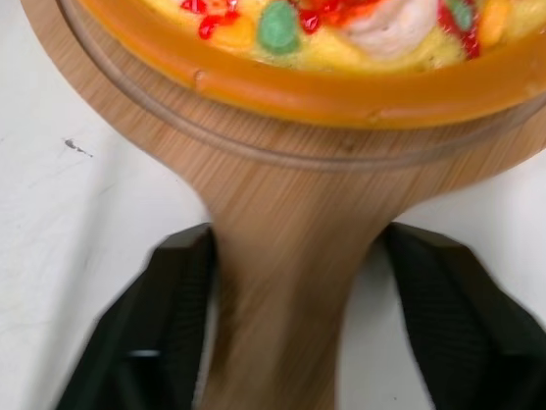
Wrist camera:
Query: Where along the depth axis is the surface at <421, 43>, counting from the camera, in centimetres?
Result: 8.5 centimetres
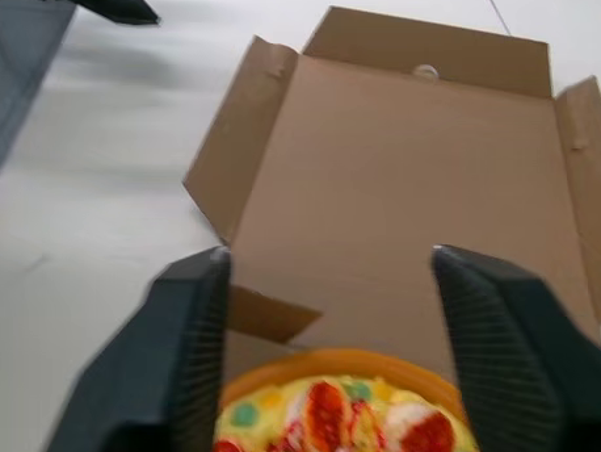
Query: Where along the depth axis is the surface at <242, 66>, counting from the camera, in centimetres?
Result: 37.3 centimetres
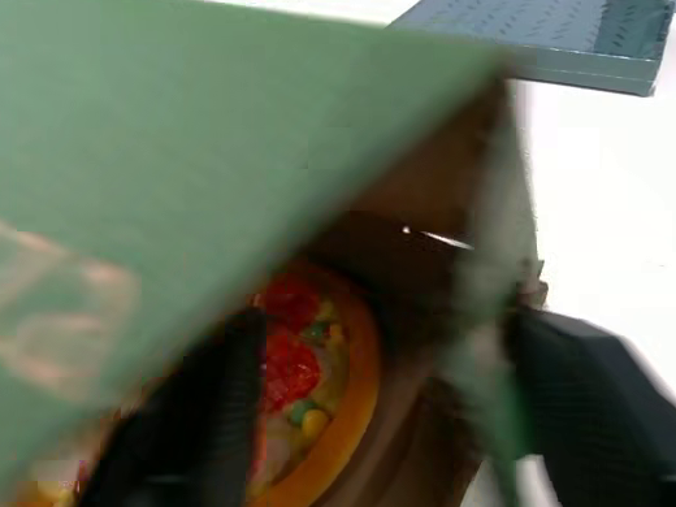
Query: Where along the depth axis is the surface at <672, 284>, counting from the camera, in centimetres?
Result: 26.5 centimetres
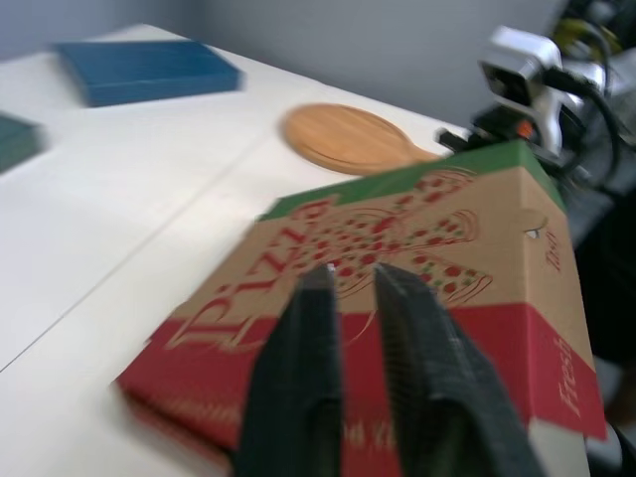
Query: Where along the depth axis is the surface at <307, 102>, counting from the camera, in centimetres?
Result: 67.1 centimetres
